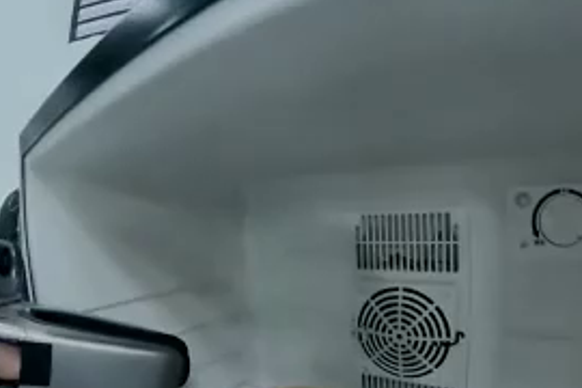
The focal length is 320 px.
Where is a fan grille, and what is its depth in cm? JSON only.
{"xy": [412, 328], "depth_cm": 25.3}
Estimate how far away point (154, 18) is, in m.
0.077
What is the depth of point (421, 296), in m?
0.252
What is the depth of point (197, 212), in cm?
29.2
